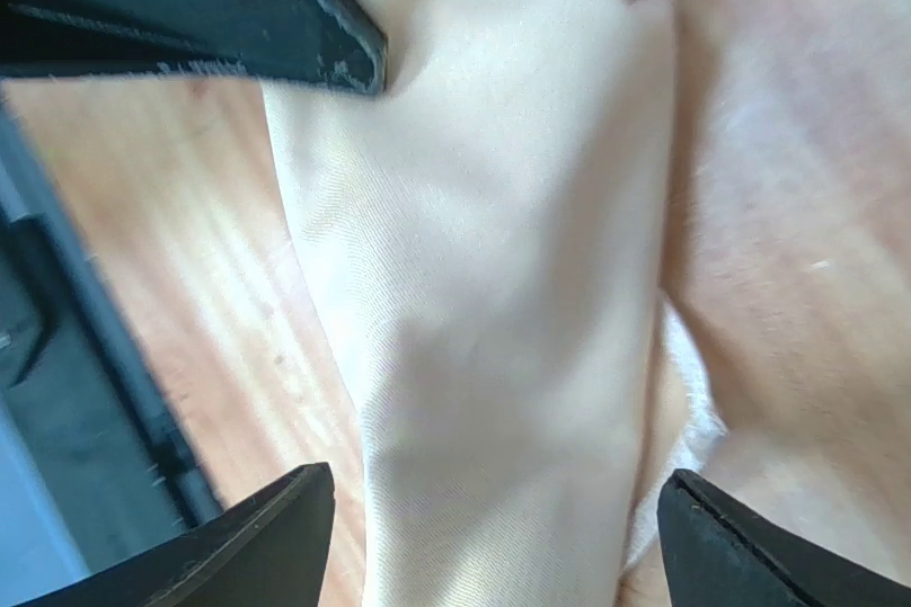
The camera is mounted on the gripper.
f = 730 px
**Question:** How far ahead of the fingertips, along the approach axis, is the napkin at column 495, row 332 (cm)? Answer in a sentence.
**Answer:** In the gripper's forward direction, the gap from the tips to the napkin at column 495, row 332 measures 3.9 centimetres.

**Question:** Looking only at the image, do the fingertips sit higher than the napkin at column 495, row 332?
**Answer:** No.

